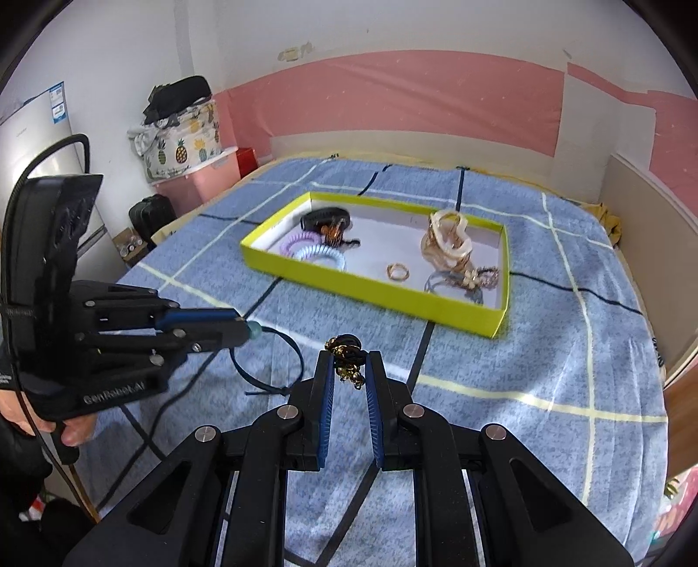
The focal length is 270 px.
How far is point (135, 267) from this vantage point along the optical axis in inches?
13.61

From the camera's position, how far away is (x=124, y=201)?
46.75 inches

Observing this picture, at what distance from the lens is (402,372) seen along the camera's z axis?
7.57 inches

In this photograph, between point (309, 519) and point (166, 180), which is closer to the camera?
point (309, 519)

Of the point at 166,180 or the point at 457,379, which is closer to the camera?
the point at 457,379

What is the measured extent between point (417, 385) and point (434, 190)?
35.6 cm

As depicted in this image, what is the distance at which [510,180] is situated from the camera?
1.071 metres

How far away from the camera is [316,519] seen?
0.118m

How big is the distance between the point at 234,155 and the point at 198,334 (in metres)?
1.601

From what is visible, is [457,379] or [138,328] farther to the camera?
[457,379]

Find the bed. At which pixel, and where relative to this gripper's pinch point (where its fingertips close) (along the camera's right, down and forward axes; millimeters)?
(545, 348), offset (171, 12, 55)

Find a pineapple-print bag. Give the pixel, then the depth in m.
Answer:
[188, 143], 1.067 m

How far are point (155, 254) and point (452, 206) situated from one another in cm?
49.1

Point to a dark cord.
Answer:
(279, 361)

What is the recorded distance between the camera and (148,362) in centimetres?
9.6

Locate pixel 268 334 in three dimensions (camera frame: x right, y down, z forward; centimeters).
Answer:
(-6.9, 3.7, 22.8)

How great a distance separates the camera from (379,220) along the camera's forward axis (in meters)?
0.351

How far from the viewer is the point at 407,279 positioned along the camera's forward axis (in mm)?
265

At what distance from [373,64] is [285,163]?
0.977 meters

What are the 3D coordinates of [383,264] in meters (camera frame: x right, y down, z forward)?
(0.039, -0.031, 0.285)

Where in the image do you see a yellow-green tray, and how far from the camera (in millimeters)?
(376, 289), 227 millimeters
